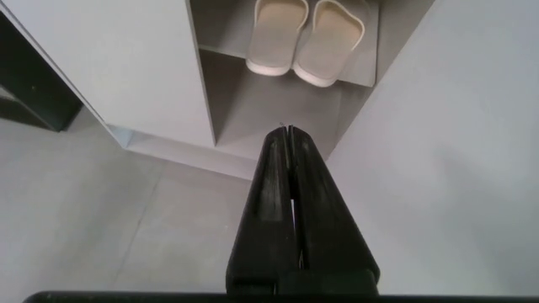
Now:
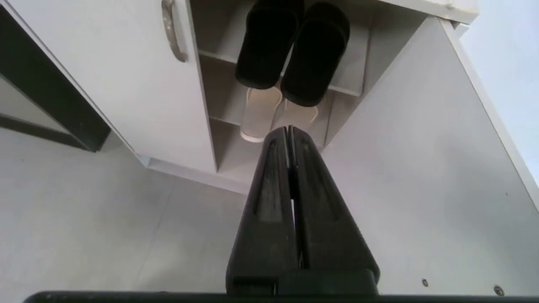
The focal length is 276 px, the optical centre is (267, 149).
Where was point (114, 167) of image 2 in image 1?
[85, 150]
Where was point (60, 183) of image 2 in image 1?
[15, 171]
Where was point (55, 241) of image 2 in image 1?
[0, 245]
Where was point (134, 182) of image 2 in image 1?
[109, 167]
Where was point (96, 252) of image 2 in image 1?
[55, 257]
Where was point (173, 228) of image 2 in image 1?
[157, 224]
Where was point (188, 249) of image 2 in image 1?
[177, 251]
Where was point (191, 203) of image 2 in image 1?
[182, 191]
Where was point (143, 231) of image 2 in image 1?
[118, 228]
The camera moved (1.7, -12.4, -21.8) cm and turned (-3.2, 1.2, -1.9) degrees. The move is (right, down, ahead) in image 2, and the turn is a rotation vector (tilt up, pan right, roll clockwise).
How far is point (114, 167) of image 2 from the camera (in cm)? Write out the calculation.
Match in image 1: (85, 150)
Lens distortion: small
With the camera's turn undone = (85, 150) rotated by (3.2, -1.2, 1.9) degrees = (77, 128)
Shift in y = 128 - 167 = -39 px
Pixels from centre = 128 - 149 = -21 px
Depth = (focal length * move down - pixels from centre * move ahead) / shift = (276 * (-12.4) - (-21) * (-21.8)) / (-39) = (-3422.4 - 457.8) / (-39) = -3880.2 / (-39) = 99.5 cm
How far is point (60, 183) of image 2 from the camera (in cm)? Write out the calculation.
Match in image 1: (15, 171)
Lens distortion: small
With the camera's turn undone = (15, 171) rotated by (3.2, -1.2, 1.9) degrees = (4, 147)
Shift in x = 4 - 60 = -56 px
Pixels from centre = 4 - 267 = -263 px
Depth = (focal length * move right - pixels from centre * move ahead) / shift = (276 * 1.7 - (-263) * (-21.8)) / (-56) = (469.2 - 5733.4) / (-56) = -5264.2 / (-56) = 94.0 cm
